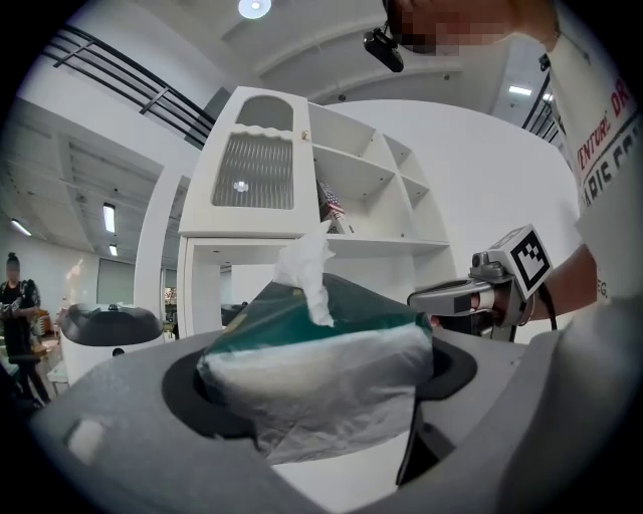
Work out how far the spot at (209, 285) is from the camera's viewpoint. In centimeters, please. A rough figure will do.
That's 33 centimeters.

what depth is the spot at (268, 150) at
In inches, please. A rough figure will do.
14 inches.

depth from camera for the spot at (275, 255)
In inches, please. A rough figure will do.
About 15 inches.

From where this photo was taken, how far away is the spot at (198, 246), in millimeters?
Looks like 254 millimeters.

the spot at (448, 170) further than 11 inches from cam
Yes

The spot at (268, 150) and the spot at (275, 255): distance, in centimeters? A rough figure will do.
Best guess: 29 centimeters.

